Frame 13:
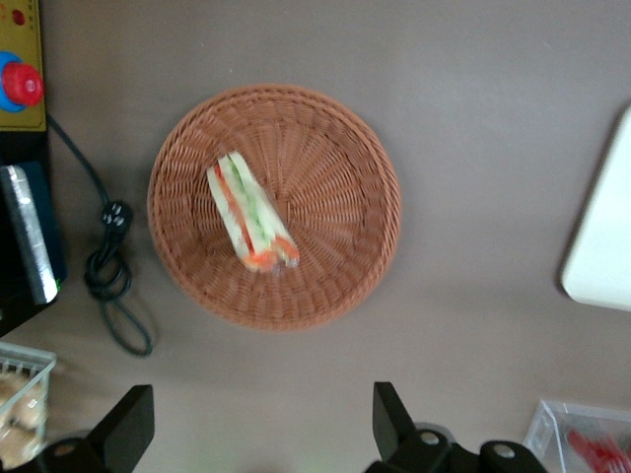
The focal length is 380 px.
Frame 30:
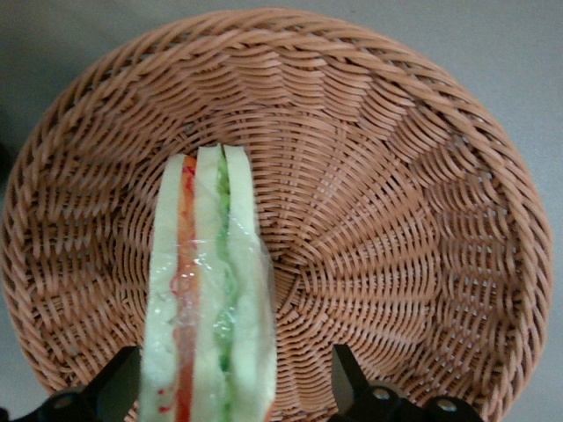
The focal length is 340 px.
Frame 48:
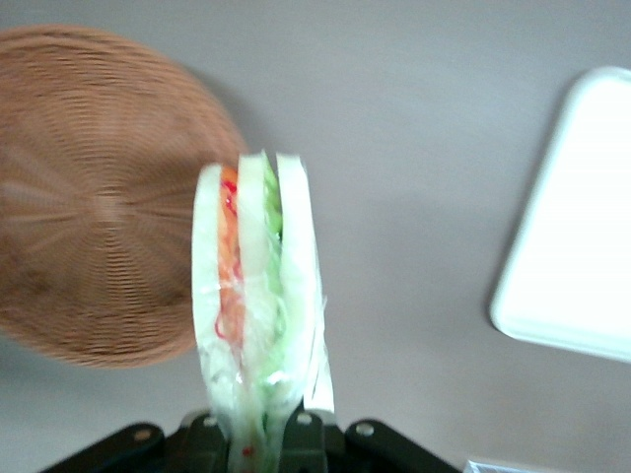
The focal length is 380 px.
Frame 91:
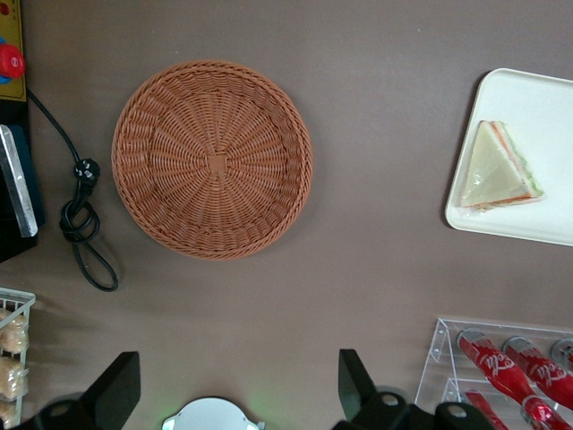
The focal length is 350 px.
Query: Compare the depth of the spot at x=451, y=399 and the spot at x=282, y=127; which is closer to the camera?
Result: The spot at x=282, y=127.
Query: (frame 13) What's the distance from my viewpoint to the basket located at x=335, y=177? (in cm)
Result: Somewhere near 47.5 cm.
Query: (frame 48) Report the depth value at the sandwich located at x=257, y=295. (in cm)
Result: Around 12.5 cm.
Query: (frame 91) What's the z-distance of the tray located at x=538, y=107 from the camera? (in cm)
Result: It's about 56.7 cm away.
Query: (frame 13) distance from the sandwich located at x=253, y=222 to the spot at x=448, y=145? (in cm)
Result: Roughly 26.5 cm.
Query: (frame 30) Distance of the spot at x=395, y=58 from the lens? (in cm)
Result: Estimated at 15.7 cm.
